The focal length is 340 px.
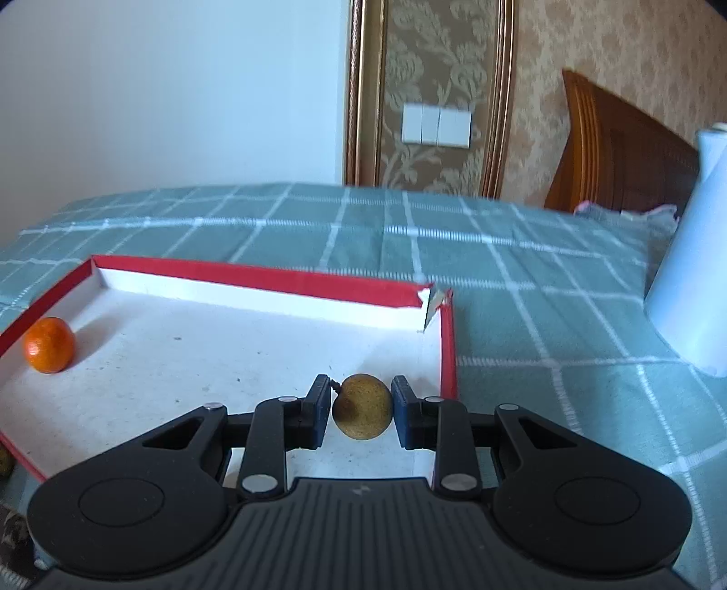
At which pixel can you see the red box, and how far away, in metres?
(255, 275), 0.234 metres

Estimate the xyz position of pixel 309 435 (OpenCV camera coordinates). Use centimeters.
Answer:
(-1.5, 3.8, 9.1)

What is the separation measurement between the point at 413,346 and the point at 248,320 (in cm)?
11.6

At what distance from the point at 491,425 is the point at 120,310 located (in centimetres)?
28.3

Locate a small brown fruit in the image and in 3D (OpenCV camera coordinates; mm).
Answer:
[362, 406], at (1, 40, 125)

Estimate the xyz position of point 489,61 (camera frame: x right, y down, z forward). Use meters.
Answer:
(0.306, -0.574, 0.617)

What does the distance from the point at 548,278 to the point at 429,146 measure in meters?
0.528

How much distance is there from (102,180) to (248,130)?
0.420 meters

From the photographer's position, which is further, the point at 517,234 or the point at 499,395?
the point at 517,234

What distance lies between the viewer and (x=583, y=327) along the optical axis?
0.813 ft

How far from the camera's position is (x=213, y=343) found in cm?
21.2

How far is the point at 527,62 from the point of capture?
26.19 inches

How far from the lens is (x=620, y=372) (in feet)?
0.660

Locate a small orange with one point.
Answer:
(49, 345)

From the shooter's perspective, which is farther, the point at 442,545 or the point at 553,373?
the point at 553,373

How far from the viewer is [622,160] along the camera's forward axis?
29.98 inches

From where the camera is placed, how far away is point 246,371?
0.639ft

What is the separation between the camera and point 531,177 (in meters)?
0.866

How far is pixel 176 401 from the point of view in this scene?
171 mm

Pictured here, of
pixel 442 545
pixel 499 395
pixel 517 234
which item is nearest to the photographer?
pixel 442 545
